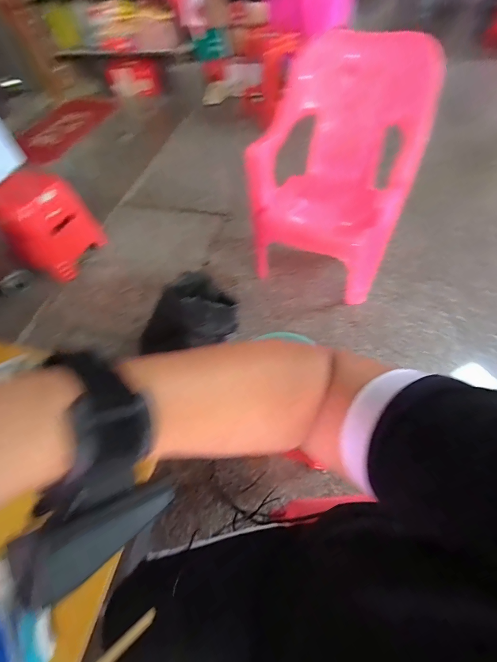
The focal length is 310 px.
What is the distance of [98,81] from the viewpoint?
212.7 centimetres

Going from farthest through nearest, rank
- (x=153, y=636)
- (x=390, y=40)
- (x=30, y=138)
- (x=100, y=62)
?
1. (x=100, y=62)
2. (x=30, y=138)
3. (x=390, y=40)
4. (x=153, y=636)

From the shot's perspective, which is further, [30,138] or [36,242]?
[30,138]

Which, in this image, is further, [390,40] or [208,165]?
[208,165]

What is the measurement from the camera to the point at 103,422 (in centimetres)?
12.5

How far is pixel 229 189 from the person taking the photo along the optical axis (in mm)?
1733

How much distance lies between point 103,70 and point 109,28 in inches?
8.91

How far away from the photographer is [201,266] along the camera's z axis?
1350 mm

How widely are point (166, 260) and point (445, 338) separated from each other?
1.160m

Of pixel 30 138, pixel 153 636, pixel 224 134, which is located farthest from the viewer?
pixel 30 138

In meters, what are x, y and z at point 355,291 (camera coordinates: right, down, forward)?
(0.389, -0.143, 1.118)

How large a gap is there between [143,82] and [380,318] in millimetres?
2203

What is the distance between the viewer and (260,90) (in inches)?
76.35

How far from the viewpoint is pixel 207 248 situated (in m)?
1.379

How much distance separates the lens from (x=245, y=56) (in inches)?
72.83

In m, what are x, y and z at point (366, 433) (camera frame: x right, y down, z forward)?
(0.078, 0.067, 0.201)

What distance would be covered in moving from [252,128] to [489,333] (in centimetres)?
142.4

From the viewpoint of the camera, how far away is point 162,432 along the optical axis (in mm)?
150

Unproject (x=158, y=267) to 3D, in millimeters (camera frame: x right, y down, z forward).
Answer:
(-409, -287, 1386)

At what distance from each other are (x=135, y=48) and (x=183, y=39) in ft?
1.093

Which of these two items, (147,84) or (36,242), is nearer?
(36,242)

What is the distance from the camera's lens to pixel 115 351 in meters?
1.118

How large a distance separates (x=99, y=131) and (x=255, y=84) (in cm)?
99.8
